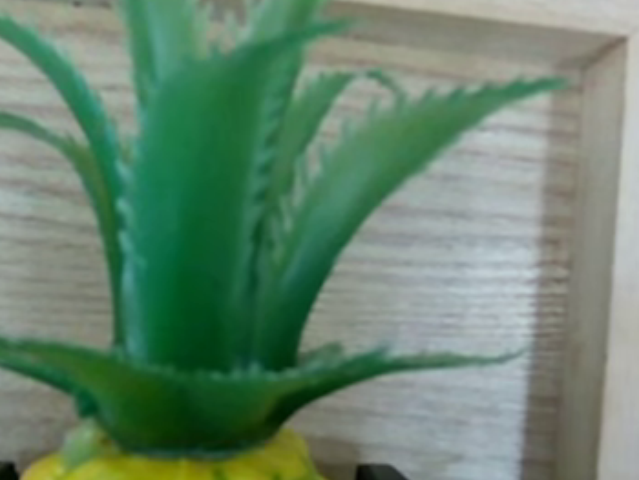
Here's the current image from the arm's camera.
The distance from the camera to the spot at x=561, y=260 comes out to 0.136 m.
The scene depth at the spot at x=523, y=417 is 0.132 m.
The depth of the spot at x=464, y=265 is 0.134 m.
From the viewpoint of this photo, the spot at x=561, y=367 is 0.133 m away.
